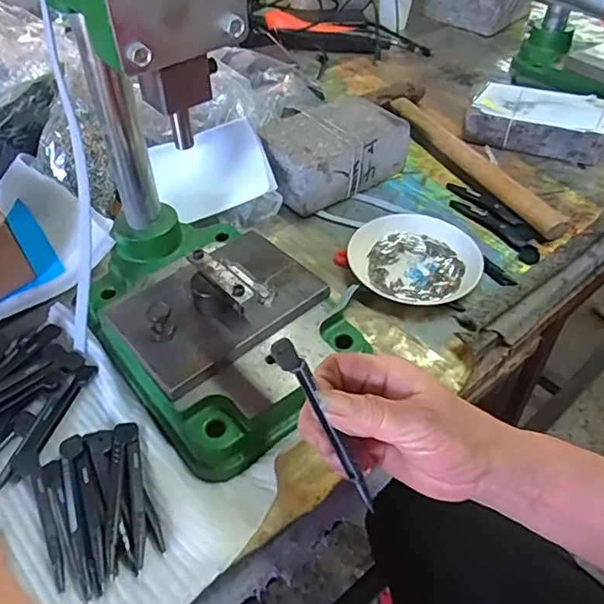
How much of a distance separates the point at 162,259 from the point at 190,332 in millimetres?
109

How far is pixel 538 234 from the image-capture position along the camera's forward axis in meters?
0.542

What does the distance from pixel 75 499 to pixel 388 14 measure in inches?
33.17

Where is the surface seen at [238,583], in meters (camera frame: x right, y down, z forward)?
(-0.039, 0.171, 0.355)

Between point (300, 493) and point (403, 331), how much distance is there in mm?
163

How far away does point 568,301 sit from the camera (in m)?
0.516

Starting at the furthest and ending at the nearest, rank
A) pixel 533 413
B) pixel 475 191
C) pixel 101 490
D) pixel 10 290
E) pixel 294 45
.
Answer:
pixel 533 413 → pixel 294 45 → pixel 475 191 → pixel 10 290 → pixel 101 490

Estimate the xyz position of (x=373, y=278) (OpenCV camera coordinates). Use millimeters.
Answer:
(65, -23, 515)

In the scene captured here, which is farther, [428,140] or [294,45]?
[294,45]

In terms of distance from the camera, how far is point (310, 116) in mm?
604

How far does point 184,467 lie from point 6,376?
159mm

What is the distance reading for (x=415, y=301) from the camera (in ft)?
1.606

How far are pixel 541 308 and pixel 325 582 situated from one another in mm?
555

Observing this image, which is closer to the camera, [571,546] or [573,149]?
[571,546]

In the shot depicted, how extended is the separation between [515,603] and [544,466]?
256 mm

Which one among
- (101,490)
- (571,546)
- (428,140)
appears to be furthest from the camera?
(428,140)

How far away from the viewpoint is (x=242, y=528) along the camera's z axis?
355 millimetres

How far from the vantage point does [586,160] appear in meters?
0.622

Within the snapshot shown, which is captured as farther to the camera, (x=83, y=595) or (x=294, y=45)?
(x=294, y=45)

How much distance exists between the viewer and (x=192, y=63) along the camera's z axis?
288 mm

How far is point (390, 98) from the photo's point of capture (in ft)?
2.310

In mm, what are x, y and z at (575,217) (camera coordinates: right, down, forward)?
(274, -87, 569)

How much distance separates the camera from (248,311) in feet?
1.388
